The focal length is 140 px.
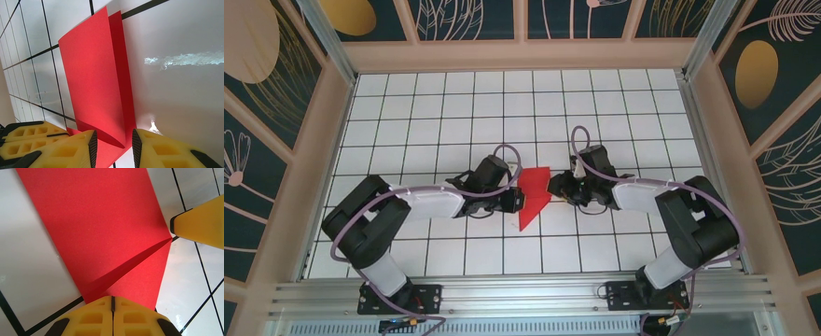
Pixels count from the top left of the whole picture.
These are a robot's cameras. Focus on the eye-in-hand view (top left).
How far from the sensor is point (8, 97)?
23.47 inches

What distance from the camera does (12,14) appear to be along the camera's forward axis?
0.966ft

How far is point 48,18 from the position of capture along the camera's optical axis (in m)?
0.18

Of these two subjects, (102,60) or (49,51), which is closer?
(102,60)

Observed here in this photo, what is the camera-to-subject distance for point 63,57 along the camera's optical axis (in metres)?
0.17

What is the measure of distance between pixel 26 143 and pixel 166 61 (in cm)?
15.0

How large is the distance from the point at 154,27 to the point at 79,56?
8.3 cm

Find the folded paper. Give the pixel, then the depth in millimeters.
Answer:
(95, 77), 130 millimeters

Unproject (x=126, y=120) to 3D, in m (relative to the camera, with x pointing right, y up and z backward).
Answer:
(0.012, -0.028, -0.113)

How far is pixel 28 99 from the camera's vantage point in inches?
13.66

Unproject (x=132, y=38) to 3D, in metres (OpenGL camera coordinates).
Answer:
(0.014, 0.033, -0.095)

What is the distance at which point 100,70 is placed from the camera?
0.401ft

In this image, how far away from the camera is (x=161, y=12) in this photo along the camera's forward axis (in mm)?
78

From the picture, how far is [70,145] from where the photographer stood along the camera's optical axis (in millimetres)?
70

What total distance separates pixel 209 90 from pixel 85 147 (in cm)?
6.8

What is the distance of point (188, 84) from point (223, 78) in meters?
0.02

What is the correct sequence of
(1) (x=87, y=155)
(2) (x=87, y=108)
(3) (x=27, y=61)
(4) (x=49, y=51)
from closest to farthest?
1. (1) (x=87, y=155)
2. (2) (x=87, y=108)
3. (4) (x=49, y=51)
4. (3) (x=27, y=61)

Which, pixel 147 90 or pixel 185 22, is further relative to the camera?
pixel 147 90
